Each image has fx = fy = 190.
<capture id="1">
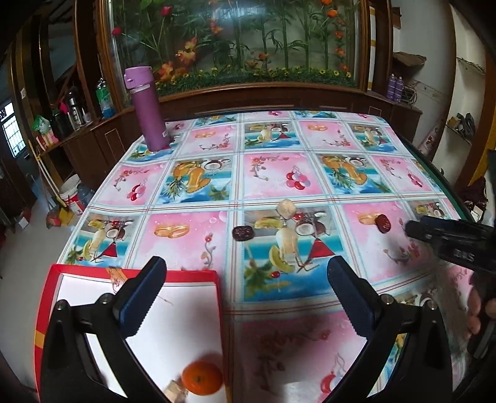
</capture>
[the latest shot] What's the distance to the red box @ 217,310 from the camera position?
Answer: ~168 mm
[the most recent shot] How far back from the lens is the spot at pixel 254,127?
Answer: ~451 mm
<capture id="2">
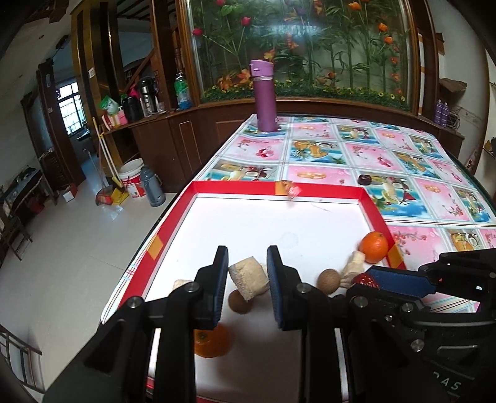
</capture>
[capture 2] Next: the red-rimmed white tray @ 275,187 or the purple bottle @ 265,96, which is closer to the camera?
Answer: the red-rimmed white tray
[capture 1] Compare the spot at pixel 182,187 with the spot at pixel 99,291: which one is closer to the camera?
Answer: the spot at pixel 99,291
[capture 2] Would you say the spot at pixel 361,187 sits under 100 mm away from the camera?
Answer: no
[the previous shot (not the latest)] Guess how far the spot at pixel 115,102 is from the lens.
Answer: ~966 mm
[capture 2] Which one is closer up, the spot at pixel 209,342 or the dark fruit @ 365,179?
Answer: the spot at pixel 209,342
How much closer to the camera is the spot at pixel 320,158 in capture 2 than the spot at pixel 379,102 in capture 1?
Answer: 602 mm
